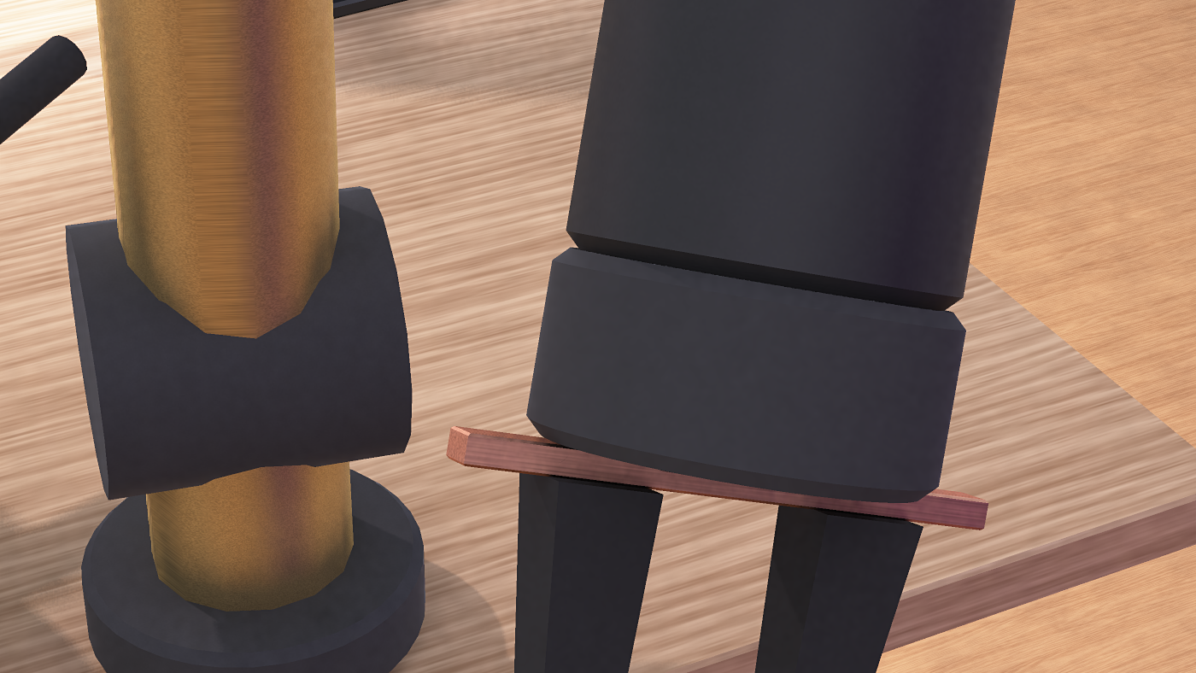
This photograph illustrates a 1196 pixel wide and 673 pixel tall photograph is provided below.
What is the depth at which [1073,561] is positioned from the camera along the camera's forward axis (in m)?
1.081

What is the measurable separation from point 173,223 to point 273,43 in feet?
0.264

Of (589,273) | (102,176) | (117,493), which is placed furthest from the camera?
(102,176)

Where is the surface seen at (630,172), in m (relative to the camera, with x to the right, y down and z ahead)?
(0.006, -0.029, 0.444)

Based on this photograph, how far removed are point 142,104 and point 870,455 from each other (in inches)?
18.15

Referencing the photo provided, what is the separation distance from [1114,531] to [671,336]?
0.687 meters

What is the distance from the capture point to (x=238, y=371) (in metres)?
0.900

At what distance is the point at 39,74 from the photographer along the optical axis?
111.9cm

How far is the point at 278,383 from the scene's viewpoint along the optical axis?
905mm

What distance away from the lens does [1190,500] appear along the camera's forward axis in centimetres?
109.9

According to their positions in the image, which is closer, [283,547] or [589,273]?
[589,273]

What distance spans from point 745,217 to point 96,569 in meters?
0.612

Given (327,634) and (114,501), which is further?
(114,501)

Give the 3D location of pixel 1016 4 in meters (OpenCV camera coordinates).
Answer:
(0.565, -0.448, 3.397)

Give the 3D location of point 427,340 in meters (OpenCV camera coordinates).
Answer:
(-0.081, 0.002, 1.195)

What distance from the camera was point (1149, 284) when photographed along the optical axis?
2.801 metres

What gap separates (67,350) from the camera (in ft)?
3.884

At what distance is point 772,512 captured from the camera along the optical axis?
108.6cm

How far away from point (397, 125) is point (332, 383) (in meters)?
0.480

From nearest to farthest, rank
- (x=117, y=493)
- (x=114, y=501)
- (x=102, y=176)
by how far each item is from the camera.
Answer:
(x=117, y=493)
(x=114, y=501)
(x=102, y=176)

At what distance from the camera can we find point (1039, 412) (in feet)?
3.777

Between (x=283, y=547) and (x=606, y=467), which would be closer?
(x=606, y=467)

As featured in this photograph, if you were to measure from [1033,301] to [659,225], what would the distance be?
237.8 cm
